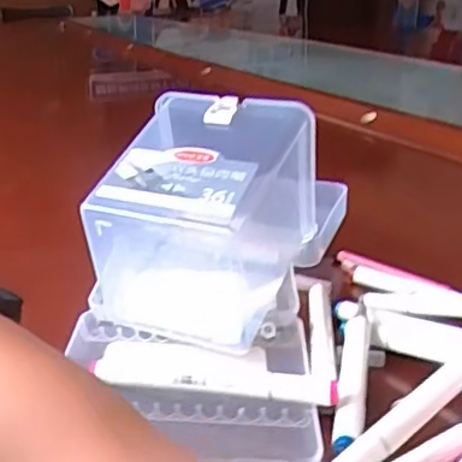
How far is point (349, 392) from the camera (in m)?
0.400
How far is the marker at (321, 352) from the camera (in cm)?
45.8
